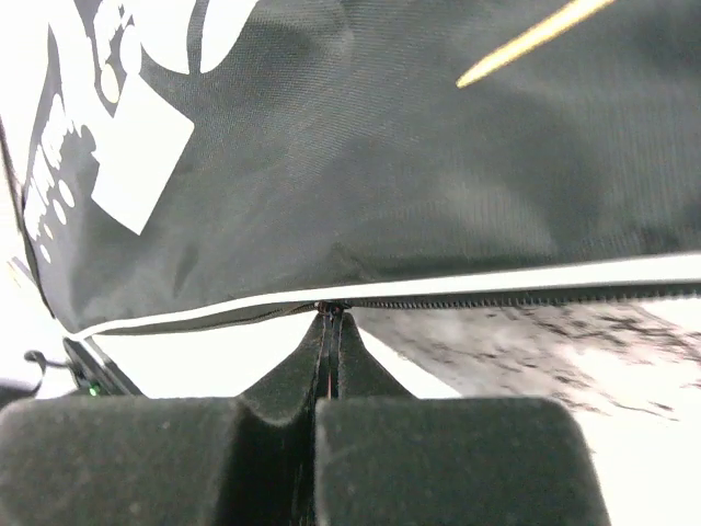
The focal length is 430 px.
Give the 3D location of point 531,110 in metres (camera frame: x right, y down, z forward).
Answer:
(0.034, -0.030, 0.082)

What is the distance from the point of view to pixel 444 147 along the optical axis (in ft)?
0.31

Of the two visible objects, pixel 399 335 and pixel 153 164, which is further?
pixel 153 164

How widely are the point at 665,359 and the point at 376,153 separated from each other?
80mm

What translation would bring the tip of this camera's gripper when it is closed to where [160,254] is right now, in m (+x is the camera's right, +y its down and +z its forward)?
(-0.082, -0.024, 0.046)

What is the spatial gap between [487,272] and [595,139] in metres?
0.03

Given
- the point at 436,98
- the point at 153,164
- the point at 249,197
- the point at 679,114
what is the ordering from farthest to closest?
1. the point at 153,164
2. the point at 249,197
3. the point at 436,98
4. the point at 679,114

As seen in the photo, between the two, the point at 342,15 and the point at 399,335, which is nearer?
the point at 342,15

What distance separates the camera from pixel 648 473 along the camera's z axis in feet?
0.34

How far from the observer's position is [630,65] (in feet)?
0.24

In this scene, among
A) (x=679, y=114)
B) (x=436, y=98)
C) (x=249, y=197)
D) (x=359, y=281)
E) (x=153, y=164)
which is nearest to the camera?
(x=679, y=114)

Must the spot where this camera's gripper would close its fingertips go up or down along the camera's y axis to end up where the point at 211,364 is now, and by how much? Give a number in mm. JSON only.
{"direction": "down", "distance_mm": 39}

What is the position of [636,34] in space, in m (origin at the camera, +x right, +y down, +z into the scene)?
(0.047, -0.038, 0.070)

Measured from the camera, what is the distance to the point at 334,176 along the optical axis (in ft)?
0.38

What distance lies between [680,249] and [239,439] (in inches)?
3.12

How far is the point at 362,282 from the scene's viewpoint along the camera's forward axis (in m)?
0.12

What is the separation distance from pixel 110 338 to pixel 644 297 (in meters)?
0.42

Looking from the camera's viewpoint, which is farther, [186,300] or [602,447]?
[186,300]

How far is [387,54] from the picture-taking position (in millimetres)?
97

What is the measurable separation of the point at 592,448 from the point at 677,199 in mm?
71

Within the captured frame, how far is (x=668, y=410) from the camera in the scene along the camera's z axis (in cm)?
9.6

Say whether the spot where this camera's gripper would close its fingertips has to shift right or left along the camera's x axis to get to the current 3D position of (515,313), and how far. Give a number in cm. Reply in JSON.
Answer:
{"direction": "right", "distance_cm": 4.9}

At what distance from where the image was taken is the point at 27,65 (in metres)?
0.26

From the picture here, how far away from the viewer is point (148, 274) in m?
0.21

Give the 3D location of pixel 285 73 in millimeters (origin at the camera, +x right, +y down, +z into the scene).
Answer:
(-18, -51, 114)

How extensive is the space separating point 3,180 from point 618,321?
513 millimetres

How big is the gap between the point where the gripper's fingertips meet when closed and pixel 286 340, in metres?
0.05
